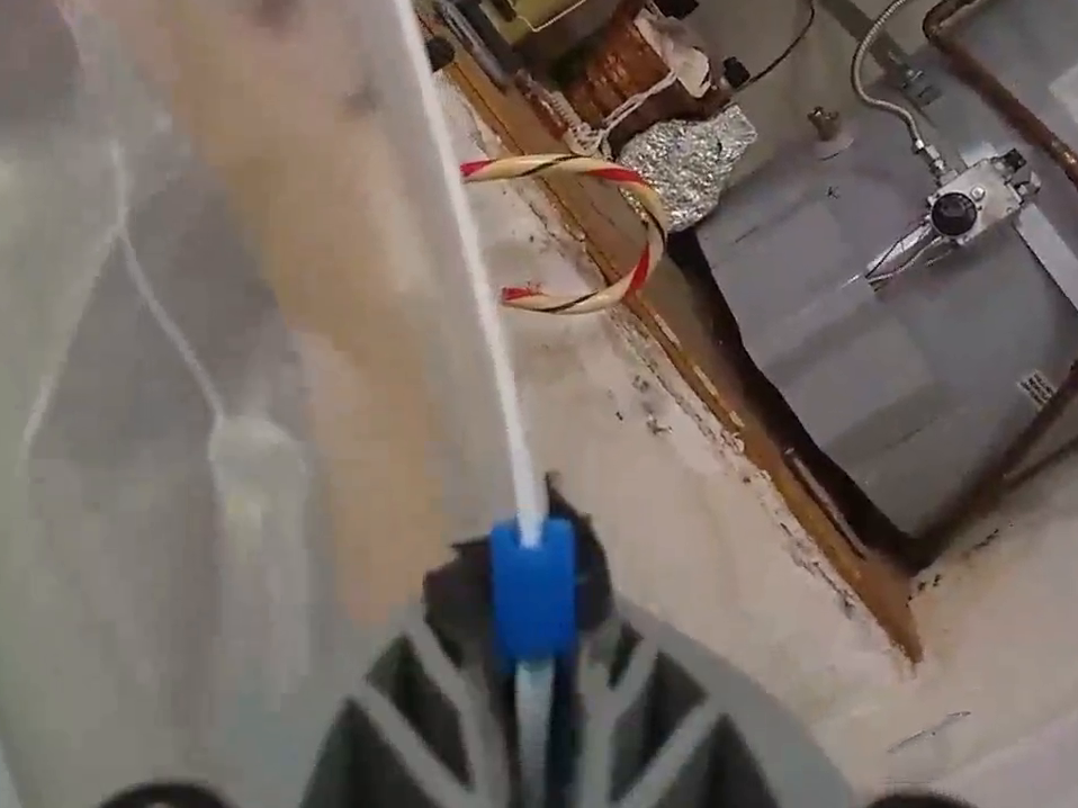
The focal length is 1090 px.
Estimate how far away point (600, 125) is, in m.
1.591
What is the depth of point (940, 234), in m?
1.359
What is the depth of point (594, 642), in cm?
10.3
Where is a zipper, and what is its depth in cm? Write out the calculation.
Pixel: (535, 587)
Edges: (531, 524), (538, 662)
Size in pixels = sqrt((538 - 531)^2 + (662 - 524)^2) = 138 px
Actual size ≈ 1.4 cm
Distance = focal length * actual size / size in pixels = 1090 * 1.4 / 138 = 11.1 cm
